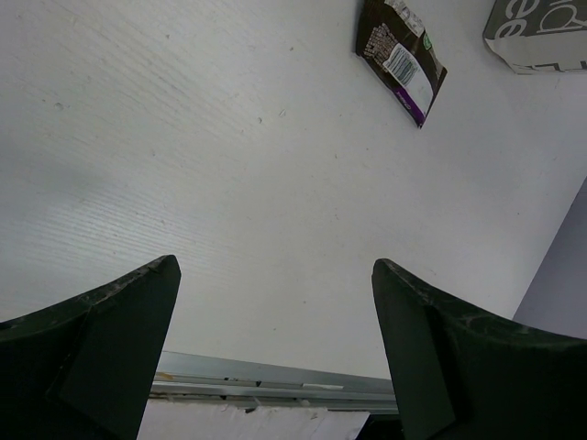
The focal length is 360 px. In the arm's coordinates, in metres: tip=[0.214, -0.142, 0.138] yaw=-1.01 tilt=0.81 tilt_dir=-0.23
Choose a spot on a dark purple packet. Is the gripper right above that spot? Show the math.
Dark purple packet: at (394, 45)
Where the gripper would land: (171, 199)
Offset right in the image ≈ 0.183 m
Offset up in the image ≈ 0.103 m
Image right, in the arm's axes = (cos(yaw), sin(yaw)) = (cos(-1.01), sin(-1.01)) = (0.532, -0.847)
Image up, in the arm's axes = (-sin(yaw), cos(yaw)) = (0.847, 0.532)
Move = offset right × image right + offset up × image up = 0.183 × (0.532, -0.847) + 0.103 × (0.847, 0.532) = (0.185, -0.100) m
Goal = tip + move = (0.214, -0.142) + (0.185, -0.100) = (0.399, -0.242) m
Distance to move = √(0.185² + (-0.100)²) = 0.210 m
Lined up (within 0.02 m)? 0.210 ≥ 0.02, so no
